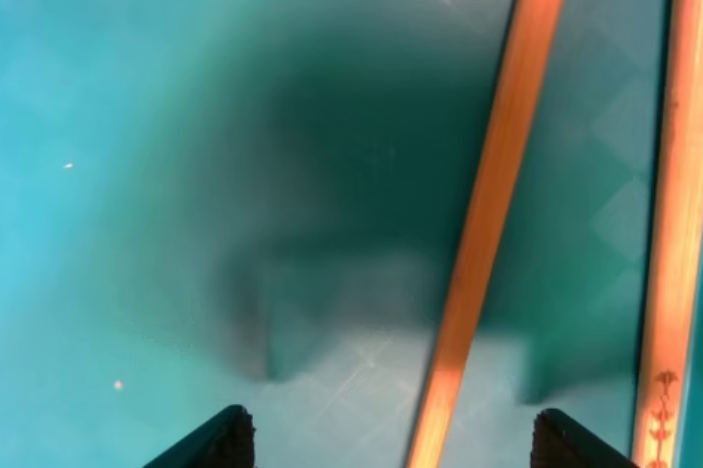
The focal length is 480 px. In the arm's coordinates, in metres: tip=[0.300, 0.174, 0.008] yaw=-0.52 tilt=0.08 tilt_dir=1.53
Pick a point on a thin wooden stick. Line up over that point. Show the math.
Thin wooden stick: pixel (489, 179)
Spot straight below the gripper: (393, 391)
Gap right in the image ≈ 0.018 m
Gap up in the image ≈ 0.049 m
Image right, in the arm's axes = (cos(yaw), sin(yaw)) = (cos(-0.52), sin(-0.52)) = (0.868, -0.497)
Image up, in the arm's axes = (-sin(yaw), cos(yaw)) = (0.497, 0.868)
Move = gap right × image right + gap up × image up = 0.018 × (0.868, -0.497) + 0.049 × (0.497, 0.868) = (0.040, 0.034) m
Target = tip + move = (0.300, 0.174) + (0.040, 0.034) = (0.340, 0.208) m
Length of the move = √(0.040² + 0.034²) = 0.052 m
Lined up to begin with (within 0.02 m)? 0.052 ≥ 0.02, so no
